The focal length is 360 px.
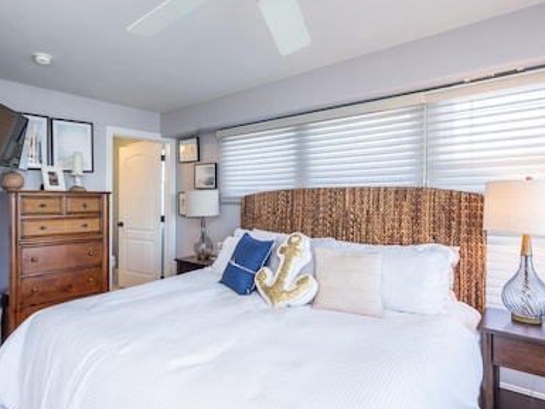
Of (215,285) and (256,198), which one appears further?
(256,198)

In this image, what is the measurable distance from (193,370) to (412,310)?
1.38 meters

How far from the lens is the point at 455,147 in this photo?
2736 millimetres

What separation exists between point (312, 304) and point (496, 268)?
4.17ft

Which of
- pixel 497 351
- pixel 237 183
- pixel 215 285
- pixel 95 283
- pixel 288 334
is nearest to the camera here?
pixel 288 334

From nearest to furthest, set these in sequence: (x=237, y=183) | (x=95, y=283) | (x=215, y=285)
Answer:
(x=215, y=285) → (x=95, y=283) → (x=237, y=183)

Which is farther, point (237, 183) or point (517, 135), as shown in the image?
point (237, 183)

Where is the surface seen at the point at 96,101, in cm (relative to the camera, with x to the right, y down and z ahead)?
(-199, -116, 383)

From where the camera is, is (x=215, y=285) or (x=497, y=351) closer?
(x=497, y=351)

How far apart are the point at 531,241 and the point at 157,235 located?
12.4 ft

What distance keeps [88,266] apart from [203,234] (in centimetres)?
125

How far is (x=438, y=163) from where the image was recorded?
9.19 feet

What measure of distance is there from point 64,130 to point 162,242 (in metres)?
1.81

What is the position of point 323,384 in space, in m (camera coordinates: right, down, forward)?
(0.16, 0.59, 1.26)

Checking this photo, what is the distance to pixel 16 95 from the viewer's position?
10.4 feet

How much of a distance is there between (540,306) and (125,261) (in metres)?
4.64

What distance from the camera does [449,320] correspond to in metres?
2.08

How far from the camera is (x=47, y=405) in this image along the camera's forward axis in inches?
57.6

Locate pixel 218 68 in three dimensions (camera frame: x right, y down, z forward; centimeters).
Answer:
(-48, -115, 303)

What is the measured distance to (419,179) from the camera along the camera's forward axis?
287cm

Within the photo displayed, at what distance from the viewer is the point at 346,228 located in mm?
3003

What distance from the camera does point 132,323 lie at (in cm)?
169

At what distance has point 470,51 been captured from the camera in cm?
248
